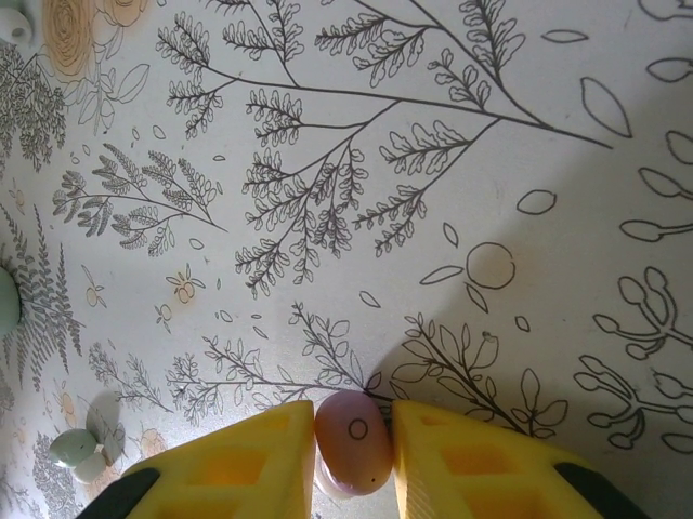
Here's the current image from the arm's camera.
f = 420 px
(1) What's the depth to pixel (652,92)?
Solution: approximately 6.1 centimetres
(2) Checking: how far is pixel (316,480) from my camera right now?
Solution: approximately 10.4 centimetres
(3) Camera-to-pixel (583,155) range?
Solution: approximately 6.7 centimetres
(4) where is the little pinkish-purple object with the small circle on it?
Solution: it's between the two tips of the gripper.
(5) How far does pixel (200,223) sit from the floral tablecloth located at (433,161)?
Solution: approximately 7.4 centimetres
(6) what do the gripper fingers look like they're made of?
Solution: they look like they're made of yellow plastic.
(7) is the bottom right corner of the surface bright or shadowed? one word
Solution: shadowed
